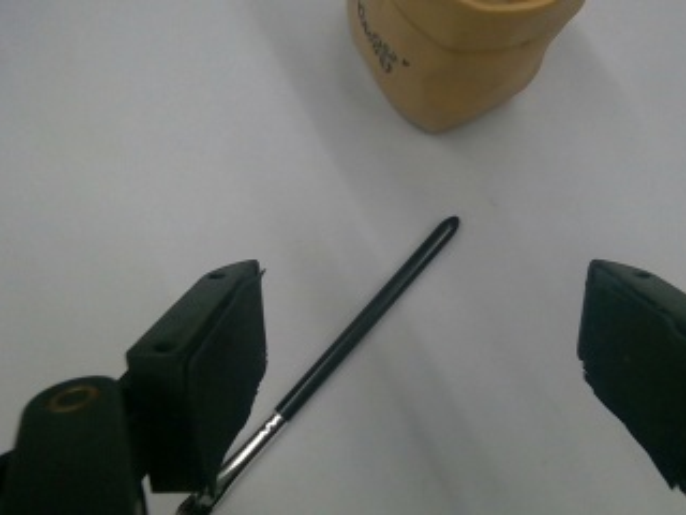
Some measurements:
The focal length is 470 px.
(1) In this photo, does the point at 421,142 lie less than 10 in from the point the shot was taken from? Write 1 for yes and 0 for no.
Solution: 1
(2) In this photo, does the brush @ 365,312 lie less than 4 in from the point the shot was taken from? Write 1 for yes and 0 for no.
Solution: 0
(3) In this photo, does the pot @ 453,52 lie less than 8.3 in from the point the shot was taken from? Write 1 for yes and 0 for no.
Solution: 1
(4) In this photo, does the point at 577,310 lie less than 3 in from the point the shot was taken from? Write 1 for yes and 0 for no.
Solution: 0
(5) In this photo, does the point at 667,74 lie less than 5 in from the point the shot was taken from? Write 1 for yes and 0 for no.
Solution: 0
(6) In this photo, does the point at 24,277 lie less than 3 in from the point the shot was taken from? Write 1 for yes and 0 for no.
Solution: 0
